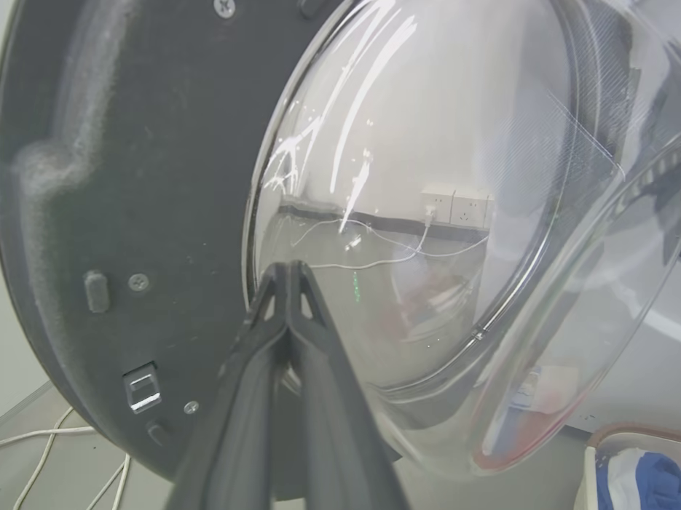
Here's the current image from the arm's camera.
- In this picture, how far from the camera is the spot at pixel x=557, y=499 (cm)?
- Looks like 52.8 cm.
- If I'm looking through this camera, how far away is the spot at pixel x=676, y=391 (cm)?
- The depth is 47.4 cm.
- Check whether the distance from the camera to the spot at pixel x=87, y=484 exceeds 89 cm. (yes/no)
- No.
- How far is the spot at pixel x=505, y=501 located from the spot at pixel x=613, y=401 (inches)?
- Estimated: 8.3 in.
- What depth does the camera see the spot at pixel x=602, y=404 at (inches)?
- That's 21.0 in.
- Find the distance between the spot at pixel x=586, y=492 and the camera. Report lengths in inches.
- Around 16.0 in.
